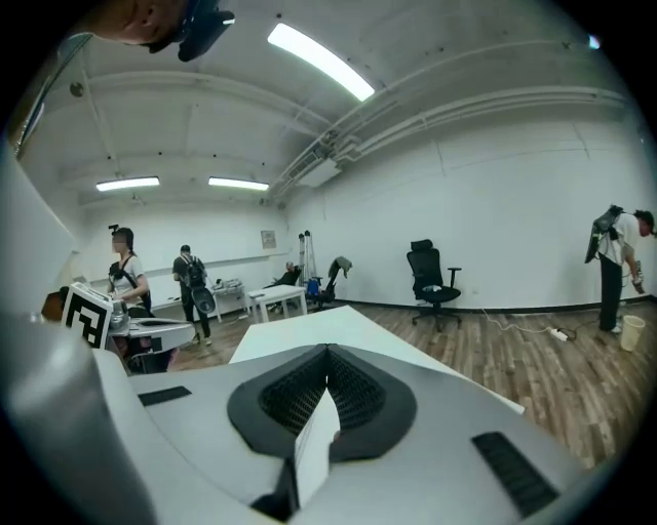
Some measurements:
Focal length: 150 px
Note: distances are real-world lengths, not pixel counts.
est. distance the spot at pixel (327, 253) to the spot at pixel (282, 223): 6.9ft
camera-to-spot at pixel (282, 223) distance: 15.7ft
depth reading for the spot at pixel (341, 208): 10.7ft
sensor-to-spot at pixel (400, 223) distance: 8.0ft
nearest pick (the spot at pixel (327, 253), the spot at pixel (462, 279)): the spot at pixel (462, 279)
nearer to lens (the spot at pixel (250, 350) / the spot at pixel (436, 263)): the spot at pixel (250, 350)
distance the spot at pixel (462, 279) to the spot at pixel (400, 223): 4.3ft
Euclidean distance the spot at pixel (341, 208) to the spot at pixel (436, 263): 7.2ft
